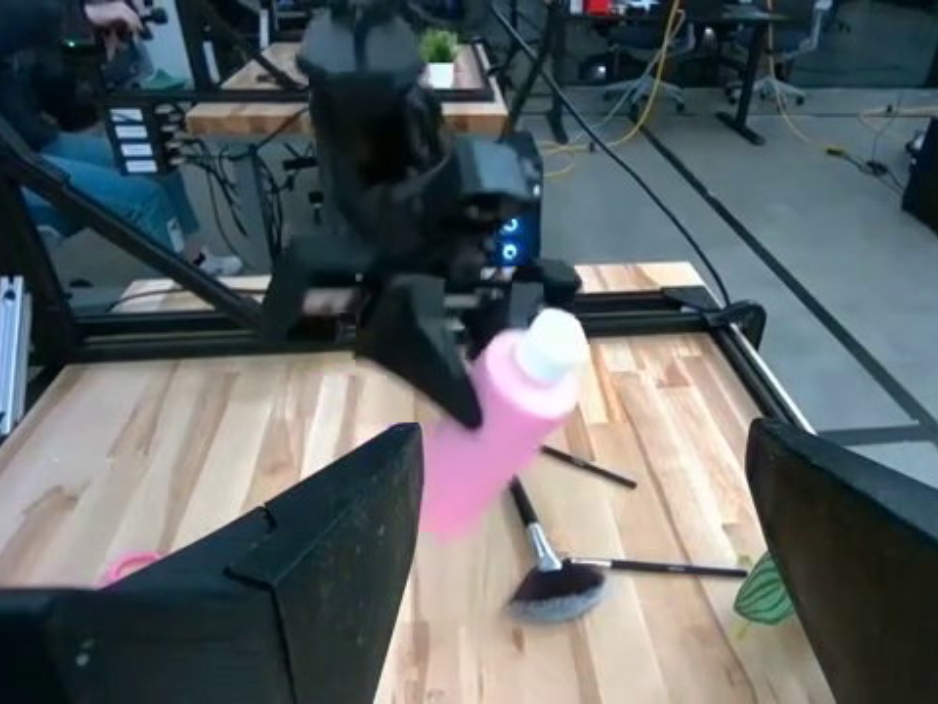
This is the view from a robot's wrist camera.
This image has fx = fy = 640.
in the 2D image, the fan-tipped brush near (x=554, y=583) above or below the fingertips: below
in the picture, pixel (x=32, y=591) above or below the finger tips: below
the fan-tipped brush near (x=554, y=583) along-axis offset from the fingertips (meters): 0.28
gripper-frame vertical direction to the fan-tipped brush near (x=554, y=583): down
